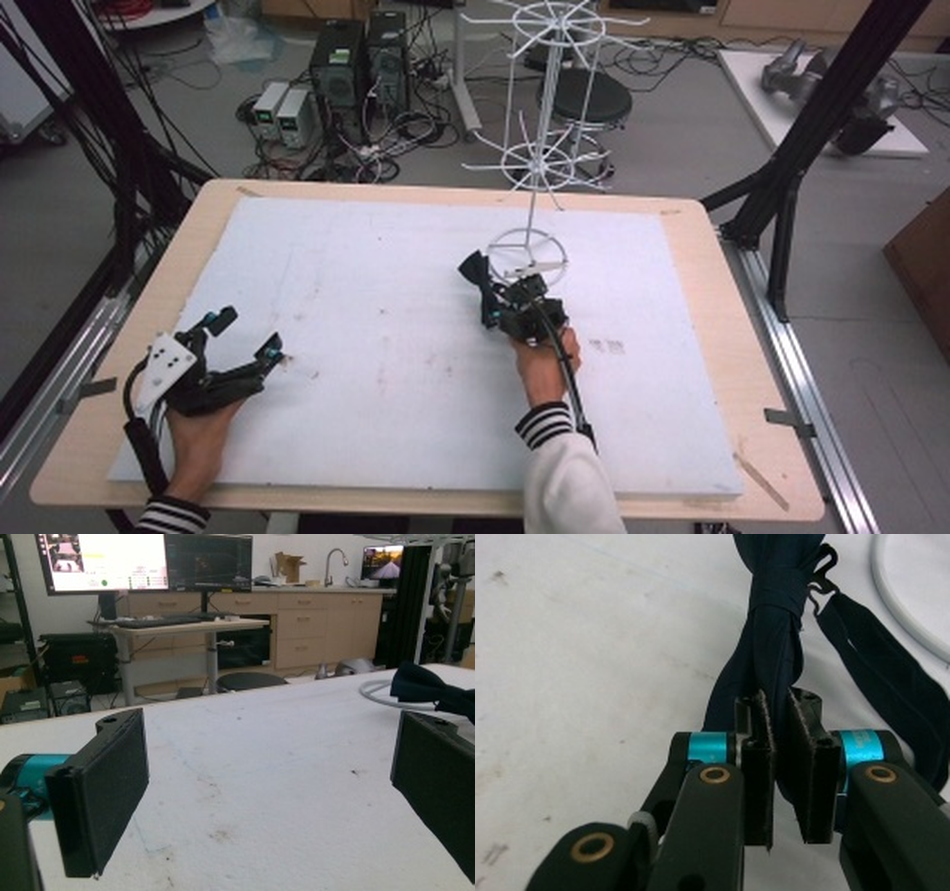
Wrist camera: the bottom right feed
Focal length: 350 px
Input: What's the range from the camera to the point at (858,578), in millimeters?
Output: Close to 159 mm.
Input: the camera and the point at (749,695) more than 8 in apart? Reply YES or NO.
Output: NO
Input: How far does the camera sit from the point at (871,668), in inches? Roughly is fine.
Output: I'd estimate 5 in.
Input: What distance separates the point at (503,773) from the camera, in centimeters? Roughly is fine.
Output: Approximately 15 cm.
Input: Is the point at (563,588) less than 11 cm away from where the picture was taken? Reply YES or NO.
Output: NO
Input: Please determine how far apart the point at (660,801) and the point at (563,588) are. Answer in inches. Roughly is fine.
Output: ~6 in
